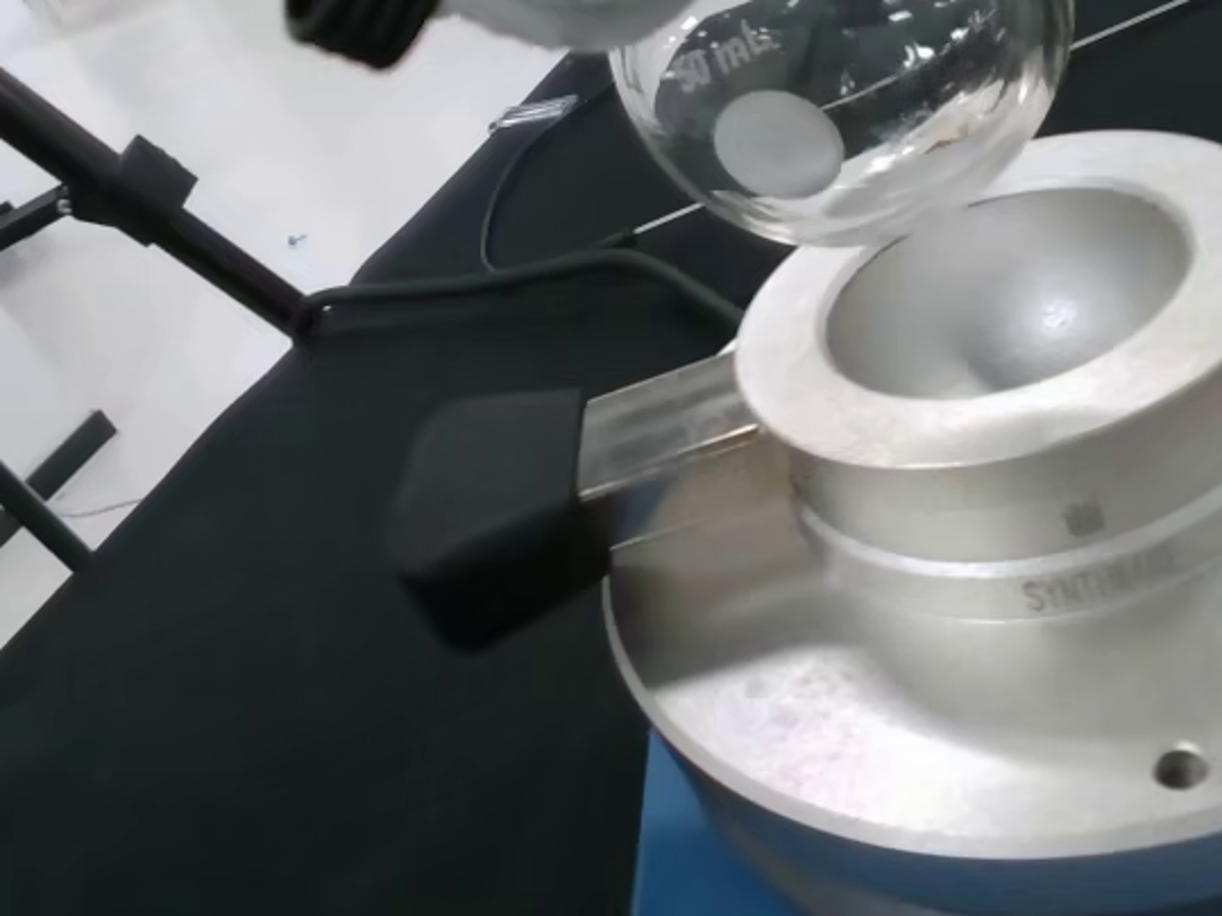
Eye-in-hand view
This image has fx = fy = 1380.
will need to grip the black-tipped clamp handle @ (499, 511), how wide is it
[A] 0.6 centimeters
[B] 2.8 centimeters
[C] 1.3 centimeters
B
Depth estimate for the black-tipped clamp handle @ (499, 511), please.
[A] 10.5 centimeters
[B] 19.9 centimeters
B
